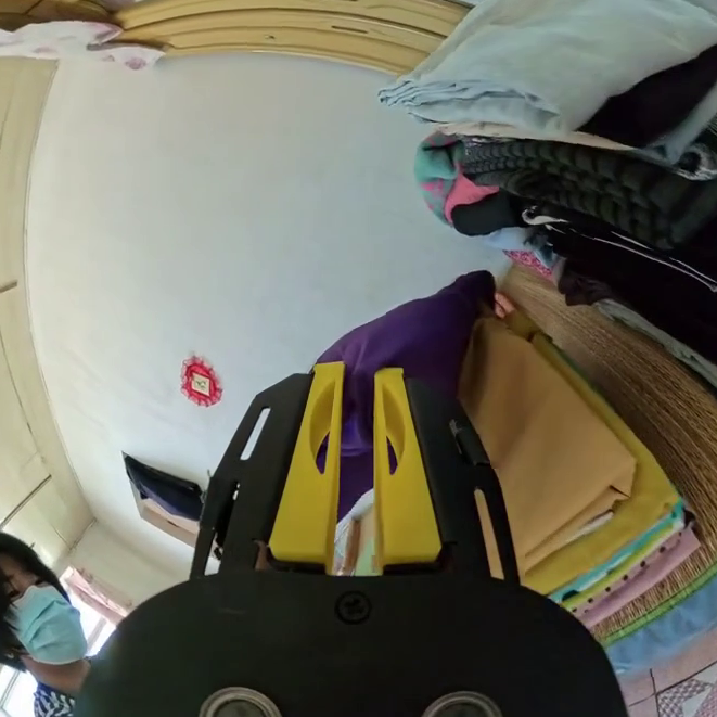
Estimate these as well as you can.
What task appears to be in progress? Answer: Handling or organising fabric items
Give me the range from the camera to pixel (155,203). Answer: 116.6 cm.
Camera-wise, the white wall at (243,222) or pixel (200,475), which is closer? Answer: The white wall at (243,222).
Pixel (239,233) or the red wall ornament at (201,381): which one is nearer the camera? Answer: Pixel (239,233).
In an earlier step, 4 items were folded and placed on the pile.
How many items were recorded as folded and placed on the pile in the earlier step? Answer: It was recorded that 4 items were folded and placed on the pile.
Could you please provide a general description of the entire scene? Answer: The image shows an indoor room viewed past a black gripper with two yellow fingers. Piles of folded fabric in various colours rest on the right side, against a pale wall bearing a small red decoration. A person wearing a face mask is partly visible at the lower left.
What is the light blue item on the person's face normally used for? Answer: Covering the nose and mouth
